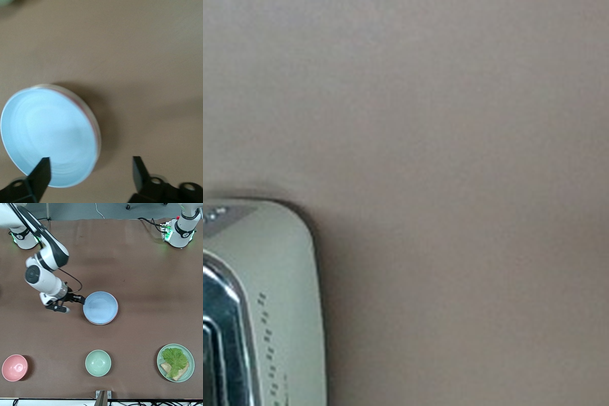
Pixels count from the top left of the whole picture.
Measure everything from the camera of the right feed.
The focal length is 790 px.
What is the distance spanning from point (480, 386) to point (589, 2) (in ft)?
1.134

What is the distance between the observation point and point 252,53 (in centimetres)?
68.0

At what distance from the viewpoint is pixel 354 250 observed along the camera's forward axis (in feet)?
2.303

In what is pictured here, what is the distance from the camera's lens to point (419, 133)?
0.671 meters

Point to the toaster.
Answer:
[220,372]

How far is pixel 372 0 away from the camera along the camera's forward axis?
65.4 cm

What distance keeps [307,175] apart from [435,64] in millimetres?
148

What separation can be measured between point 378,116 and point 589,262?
8.62 inches

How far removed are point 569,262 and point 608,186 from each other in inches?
2.93

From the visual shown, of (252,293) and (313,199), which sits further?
(313,199)

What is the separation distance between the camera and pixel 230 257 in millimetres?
557

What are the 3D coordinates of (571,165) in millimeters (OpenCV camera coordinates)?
(139, -32, 654)

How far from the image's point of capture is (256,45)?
0.678 metres

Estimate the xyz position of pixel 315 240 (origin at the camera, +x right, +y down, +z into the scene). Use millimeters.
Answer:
(-77, 31, 706)

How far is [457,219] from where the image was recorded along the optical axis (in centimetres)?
68.1

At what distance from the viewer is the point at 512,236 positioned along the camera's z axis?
676mm
